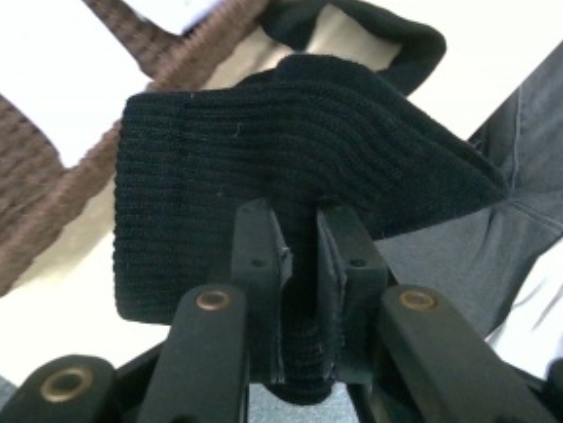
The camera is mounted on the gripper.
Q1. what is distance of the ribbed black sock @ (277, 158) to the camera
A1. 12.7 cm.

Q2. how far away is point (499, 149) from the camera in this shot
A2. 52.8 cm.

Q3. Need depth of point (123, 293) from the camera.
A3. 14.2 cm.

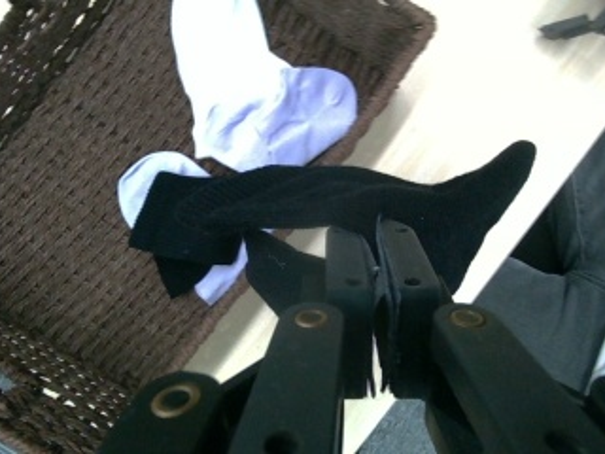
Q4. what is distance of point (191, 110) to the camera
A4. 37.7 cm.

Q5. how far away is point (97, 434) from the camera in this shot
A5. 31.1 cm.

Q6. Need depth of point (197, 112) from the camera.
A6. 36.9 cm.

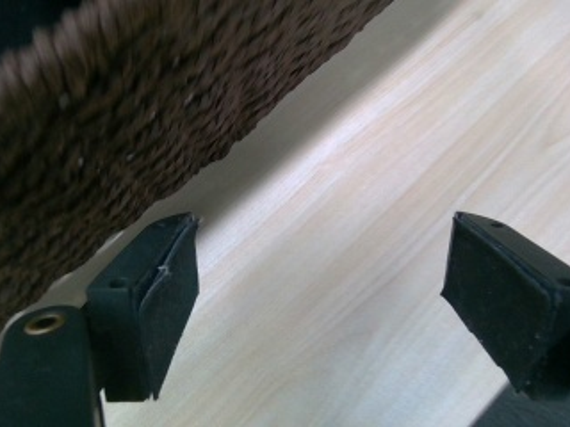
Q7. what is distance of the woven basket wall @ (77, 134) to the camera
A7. 9.3 cm.

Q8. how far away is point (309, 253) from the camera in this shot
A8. 19.2 cm.

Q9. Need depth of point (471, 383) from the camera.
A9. 19.8 cm.

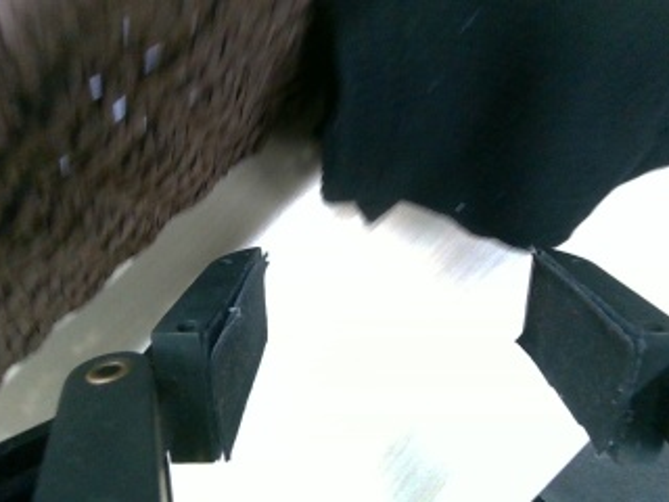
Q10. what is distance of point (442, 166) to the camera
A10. 12.7 cm.

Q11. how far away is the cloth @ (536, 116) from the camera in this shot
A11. 12.3 cm.

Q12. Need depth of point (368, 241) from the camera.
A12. 17.9 cm.

